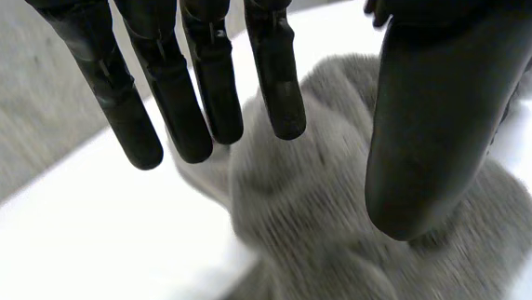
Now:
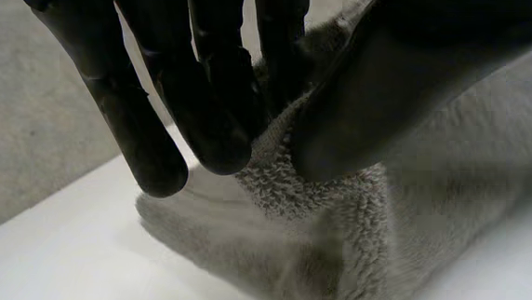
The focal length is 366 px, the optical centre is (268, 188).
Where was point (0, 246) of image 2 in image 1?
out of view
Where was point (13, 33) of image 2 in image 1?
out of view
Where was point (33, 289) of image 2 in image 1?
out of view
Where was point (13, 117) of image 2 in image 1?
out of view
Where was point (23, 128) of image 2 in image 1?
out of view
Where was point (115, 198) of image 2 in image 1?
out of view
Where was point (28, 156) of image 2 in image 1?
out of view
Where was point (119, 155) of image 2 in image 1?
out of view
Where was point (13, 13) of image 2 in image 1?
out of view
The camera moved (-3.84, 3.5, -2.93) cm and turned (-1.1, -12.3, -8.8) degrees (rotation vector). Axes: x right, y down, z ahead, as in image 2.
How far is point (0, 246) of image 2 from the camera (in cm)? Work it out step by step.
In image 1: out of view, so can't triangulate
Estimated depth ≈ 51.1 cm
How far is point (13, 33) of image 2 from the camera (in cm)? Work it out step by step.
In image 1: out of view, so can't triangulate
Estimated depth ≈ 53.7 cm
